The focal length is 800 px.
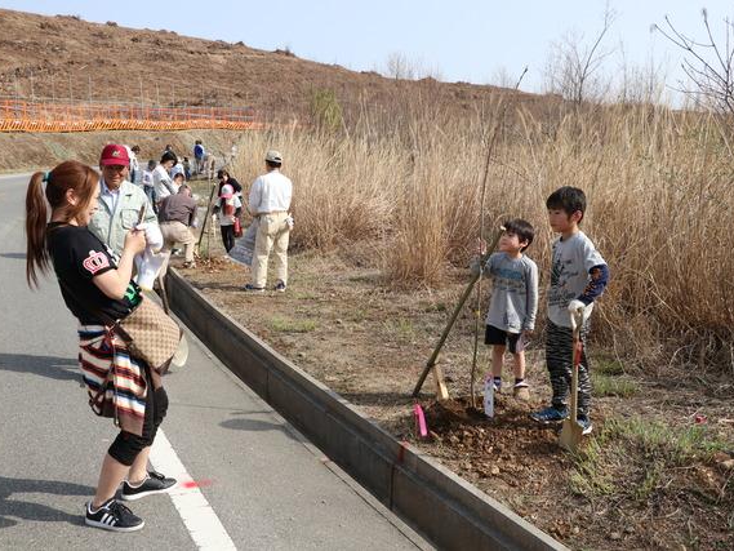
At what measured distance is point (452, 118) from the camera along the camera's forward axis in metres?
12.1

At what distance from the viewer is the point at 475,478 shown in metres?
4.26

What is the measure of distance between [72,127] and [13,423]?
44887 mm

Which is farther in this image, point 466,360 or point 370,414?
point 466,360

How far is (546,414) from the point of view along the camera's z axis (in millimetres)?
4917

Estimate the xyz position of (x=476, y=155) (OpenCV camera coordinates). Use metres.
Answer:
(1.49, -1.63, 10.90)

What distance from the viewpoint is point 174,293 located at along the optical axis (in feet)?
35.3

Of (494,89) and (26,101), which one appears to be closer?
(494,89)

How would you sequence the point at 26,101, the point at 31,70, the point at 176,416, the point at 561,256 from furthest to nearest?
the point at 31,70, the point at 26,101, the point at 176,416, the point at 561,256

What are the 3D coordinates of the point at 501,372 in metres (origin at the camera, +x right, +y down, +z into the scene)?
(0.99, 0.72, 5.93)

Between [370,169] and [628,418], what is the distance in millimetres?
9534

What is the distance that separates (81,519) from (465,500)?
6.38 ft

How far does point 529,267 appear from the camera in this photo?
5526 millimetres

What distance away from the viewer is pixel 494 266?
5.61 meters

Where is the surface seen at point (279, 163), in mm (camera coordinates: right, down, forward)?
(-1083, -1386, 9943)

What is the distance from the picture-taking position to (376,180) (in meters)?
13.7

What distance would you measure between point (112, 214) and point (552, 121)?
561cm

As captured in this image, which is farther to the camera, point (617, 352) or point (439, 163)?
point (439, 163)

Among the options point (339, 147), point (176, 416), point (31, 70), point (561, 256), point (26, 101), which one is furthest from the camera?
point (31, 70)

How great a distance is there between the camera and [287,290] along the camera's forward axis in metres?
10.2

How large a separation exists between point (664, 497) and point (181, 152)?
4783 centimetres

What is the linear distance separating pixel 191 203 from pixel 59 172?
656cm

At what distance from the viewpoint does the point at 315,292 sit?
10.1 metres
